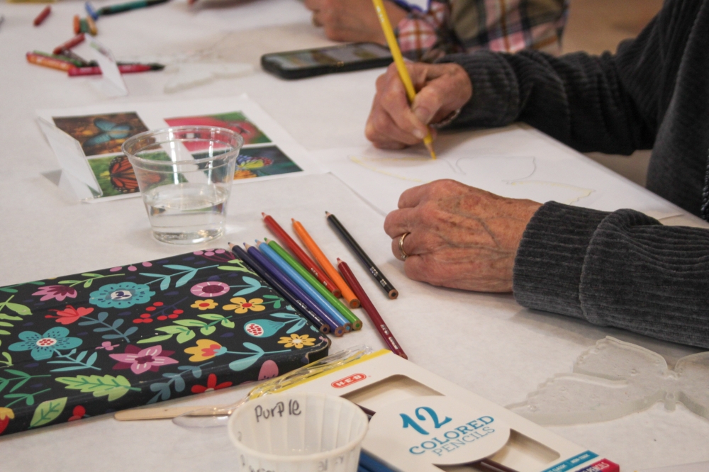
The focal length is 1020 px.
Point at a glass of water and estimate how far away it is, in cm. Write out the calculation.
Location: (185, 180)
Edge pixels: (182, 126), (189, 242)
Span in pixels = sqrt((189 - 182)^2 + (242 - 126)^2) = 116 px
True span ≈ 8.8 cm
Distance = focal length * true span / span in pixels = 1020 * 8.8 / 116 = 77.4 cm
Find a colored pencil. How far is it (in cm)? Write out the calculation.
Location: (288, 288)
Edge pixels: (235, 246), (341, 335)
Span in pixels = sqrt((341 - 235)^2 + (335 - 246)^2) = 138 px
True span ≈ 9.5 cm
Distance = focal length * true span / span in pixels = 1020 * 9.5 / 138 = 70.2 cm
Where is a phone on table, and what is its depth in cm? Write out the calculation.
Location: (326, 59)
Edge pixels: (261, 65), (390, 54)
Span in pixels = sqrt((390 - 261)^2 + (65 - 54)^2) = 129 px
True span ≈ 15.9 cm
Distance = focal length * true span / span in pixels = 1020 * 15.9 / 129 = 125.7 cm
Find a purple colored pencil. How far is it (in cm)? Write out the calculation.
Location: (281, 289)
Edge pixels: (230, 244), (329, 332)
Span in pixels = sqrt((329 - 230)^2 + (332 - 244)^2) = 132 px
True span ≈ 9.0 cm
Distance = focal length * true span / span in pixels = 1020 * 9.0 / 132 = 69.5 cm
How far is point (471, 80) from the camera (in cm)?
101.5
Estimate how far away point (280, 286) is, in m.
0.695
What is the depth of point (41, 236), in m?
0.778
